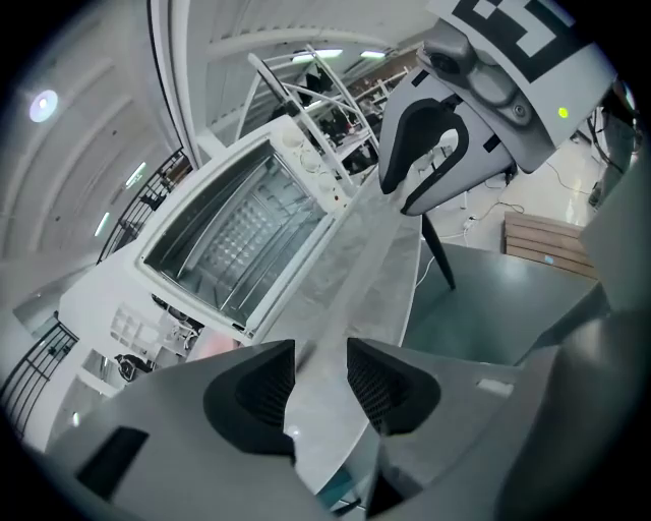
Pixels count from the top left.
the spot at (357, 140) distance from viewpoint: 43 in
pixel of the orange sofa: not in this picture
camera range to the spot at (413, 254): 8 in
